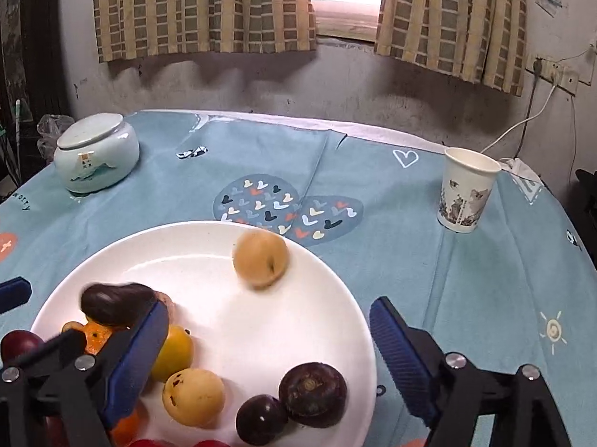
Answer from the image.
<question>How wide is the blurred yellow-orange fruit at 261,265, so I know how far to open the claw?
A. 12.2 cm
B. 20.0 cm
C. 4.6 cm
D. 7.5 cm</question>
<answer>C</answer>
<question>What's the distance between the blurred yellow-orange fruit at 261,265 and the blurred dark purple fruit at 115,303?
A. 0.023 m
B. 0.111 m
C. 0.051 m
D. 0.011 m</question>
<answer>B</answer>
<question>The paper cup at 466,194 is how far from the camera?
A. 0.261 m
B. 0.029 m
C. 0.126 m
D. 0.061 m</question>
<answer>A</answer>
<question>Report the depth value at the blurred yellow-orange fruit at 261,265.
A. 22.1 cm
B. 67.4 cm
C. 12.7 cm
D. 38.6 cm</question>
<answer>A</answer>
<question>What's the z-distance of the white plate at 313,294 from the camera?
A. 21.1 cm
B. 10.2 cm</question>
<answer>A</answer>
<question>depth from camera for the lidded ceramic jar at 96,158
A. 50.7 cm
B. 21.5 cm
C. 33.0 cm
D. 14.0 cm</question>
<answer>C</answer>
